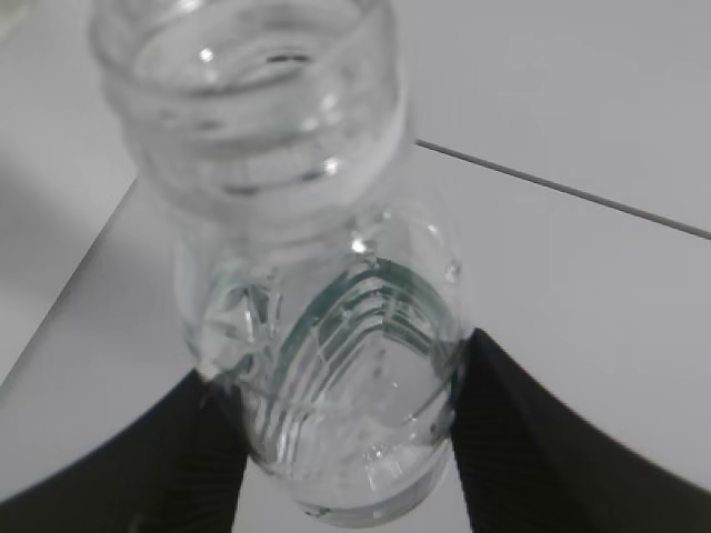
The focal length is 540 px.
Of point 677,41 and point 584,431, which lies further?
point 677,41

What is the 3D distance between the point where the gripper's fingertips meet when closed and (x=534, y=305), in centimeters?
22.1

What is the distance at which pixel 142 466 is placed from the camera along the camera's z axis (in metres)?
0.069

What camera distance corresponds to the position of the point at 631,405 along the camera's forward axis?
0.289m

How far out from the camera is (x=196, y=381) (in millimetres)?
96

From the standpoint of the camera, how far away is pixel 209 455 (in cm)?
8.3

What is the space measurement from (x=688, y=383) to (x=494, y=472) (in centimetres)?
24.9

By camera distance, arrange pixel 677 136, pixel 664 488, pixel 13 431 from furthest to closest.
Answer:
pixel 13 431 > pixel 677 136 > pixel 664 488

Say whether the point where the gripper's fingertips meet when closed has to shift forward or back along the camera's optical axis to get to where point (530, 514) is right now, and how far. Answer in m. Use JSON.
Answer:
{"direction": "back", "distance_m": 0.048}

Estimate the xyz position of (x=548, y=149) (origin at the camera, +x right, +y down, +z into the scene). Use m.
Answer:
(0.119, -0.061, 0.344)

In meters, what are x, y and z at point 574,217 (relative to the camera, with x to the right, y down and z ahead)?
(0.129, -0.017, 0.327)

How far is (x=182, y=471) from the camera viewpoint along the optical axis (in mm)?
70

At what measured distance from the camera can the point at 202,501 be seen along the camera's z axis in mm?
80

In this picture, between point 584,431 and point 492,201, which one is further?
point 492,201

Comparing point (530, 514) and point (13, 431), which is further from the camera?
point (13, 431)

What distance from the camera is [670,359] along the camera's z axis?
0.957 ft

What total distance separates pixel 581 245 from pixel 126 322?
0.303 m

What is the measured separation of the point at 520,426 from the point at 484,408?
0.047 ft

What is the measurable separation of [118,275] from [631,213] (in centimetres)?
34.2

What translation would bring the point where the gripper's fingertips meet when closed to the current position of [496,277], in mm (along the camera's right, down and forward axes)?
(84, -7, 204)

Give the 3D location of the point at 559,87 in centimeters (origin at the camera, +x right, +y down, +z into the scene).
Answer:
(13.0, -10.3, 35.4)

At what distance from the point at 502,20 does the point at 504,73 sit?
0.043 meters

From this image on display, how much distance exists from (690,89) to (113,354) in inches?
16.11

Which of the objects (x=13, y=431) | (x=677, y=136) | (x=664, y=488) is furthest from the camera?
(x=13, y=431)

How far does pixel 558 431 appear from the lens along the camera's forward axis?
7.8 centimetres

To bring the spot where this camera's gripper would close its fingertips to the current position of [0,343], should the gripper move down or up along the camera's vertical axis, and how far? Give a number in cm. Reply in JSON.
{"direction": "down", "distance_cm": 3.9}

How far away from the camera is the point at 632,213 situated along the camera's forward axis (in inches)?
12.64
